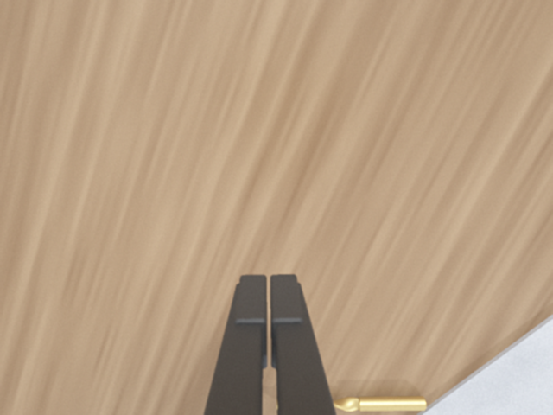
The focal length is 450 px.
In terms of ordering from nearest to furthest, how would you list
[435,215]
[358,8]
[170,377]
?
[358,8], [435,215], [170,377]

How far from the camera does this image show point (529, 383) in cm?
18.1

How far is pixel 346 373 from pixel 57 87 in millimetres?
151

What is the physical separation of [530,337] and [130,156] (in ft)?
0.541

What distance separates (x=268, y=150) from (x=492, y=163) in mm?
78

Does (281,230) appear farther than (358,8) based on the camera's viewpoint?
Yes

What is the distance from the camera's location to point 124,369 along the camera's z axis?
183 millimetres

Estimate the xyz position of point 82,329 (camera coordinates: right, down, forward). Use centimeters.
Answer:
(-7.6, 4.8, 17.8)

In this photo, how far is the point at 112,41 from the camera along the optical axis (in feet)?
0.475

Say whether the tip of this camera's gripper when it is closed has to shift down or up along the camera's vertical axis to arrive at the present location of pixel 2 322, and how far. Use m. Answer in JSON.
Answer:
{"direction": "down", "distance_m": 0.024}

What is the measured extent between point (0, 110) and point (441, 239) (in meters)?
0.160

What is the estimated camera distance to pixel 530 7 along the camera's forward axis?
14.1 cm

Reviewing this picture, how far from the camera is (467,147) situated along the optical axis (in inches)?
6.07

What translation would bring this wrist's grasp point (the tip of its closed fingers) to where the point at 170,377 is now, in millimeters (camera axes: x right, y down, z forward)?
(-41, 48, 77)

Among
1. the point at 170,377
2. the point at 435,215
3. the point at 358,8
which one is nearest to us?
the point at 358,8

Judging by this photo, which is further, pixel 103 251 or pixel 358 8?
pixel 103 251

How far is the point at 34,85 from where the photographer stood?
0.149 m

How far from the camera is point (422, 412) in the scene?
0.614 feet

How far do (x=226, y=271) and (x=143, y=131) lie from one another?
0.193ft

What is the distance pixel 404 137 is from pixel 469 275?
0.194 feet

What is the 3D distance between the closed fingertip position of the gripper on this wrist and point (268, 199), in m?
0.058

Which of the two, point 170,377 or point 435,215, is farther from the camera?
point 170,377

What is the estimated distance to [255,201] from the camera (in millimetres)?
161

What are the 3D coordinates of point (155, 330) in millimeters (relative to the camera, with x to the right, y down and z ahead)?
(-48, 48, 177)

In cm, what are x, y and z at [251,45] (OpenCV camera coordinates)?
(-0.8, -5.2, 14.5)

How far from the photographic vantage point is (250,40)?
5.68 inches

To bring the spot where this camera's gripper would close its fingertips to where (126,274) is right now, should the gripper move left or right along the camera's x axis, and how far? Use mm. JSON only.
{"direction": "left", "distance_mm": 55}
